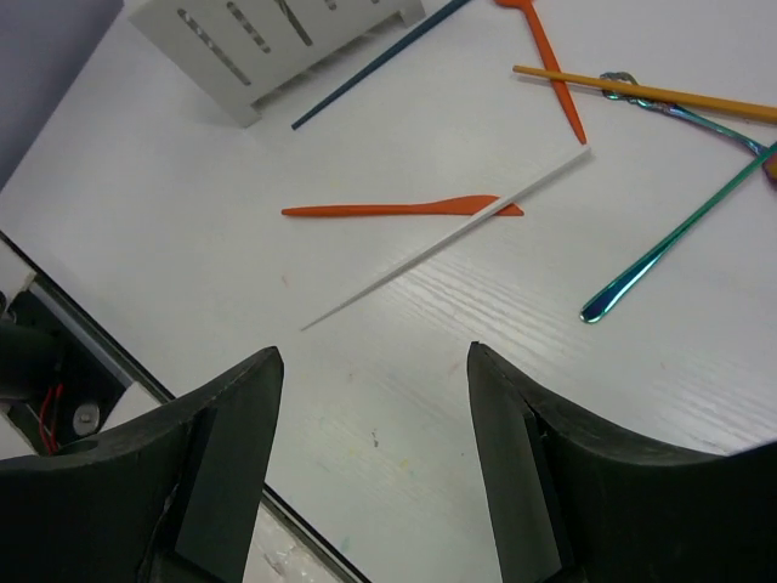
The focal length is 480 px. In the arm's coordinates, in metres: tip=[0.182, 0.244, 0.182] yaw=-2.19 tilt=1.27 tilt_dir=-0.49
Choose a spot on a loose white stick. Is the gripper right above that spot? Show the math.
Loose white stick: at (448, 238)
Spot straight below the gripper: (484, 417)
Error right in the image ≈ -0.013 m
Error up in the image ≈ 0.118 m
Image right, in the arm's axes = (cos(yaw), sin(yaw)) = (cos(-2.19), sin(-2.19)) = (-0.580, -0.814)
Image up, in the arm's axes = (-sin(yaw), cos(yaw)) = (0.814, -0.580)
Move = error right · image right + error up · image up = -0.013 · (-0.580, -0.814) + 0.118 · (0.814, -0.580) = (0.104, -0.058) m
Goal = tip + move = (0.182, 0.244) + (0.104, -0.058) = (0.286, 0.186) m
Length of the move = √(0.104² + (-0.058)²) = 0.119 m
Lined up (within 0.02 m)? 0.119 ≥ 0.02, so no
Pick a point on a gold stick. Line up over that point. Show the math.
Gold stick: at (642, 89)
Spot straight below the gripper: (484, 417)
Error right in the image ≈ 0.120 m
Error up in the image ≈ 0.191 m
Image right, in the arm's axes = (cos(yaw), sin(yaw)) = (cos(-2.19), sin(-2.19)) = (-0.580, -0.814)
Image up, in the arm's axes = (-sin(yaw), cos(yaw)) = (0.814, -0.580)
Move = error right · image right + error up · image up = 0.120 · (-0.580, -0.814) + 0.191 · (0.814, -0.580) = (0.086, -0.208) m
Goal = tip + move = (0.182, 0.244) + (0.086, -0.208) = (0.268, 0.036) m
Length of the move = √(0.086² + (-0.208)²) = 0.225 m
Lined up already (within 0.02 m)? 0.225 ≥ 0.02, so no
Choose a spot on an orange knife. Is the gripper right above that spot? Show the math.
Orange knife: at (401, 209)
Spot straight below the gripper: (484, 417)
Error right in the image ≈ -0.046 m
Error up in the image ≈ 0.148 m
Image right, in the arm's axes = (cos(yaw), sin(yaw)) = (cos(-2.19), sin(-2.19)) = (-0.580, -0.814)
Image up, in the arm's axes = (-sin(yaw), cos(yaw)) = (0.814, -0.580)
Move = error right · image right + error up · image up = -0.046 · (-0.580, -0.814) + 0.148 · (0.814, -0.580) = (0.147, -0.048) m
Goal = tip + move = (0.182, 0.244) + (0.147, -0.048) = (0.329, 0.196) m
Length of the move = √(0.147² + (-0.048)²) = 0.155 m
Lined up (within 0.02 m)? 0.155 ≥ 0.02, so no
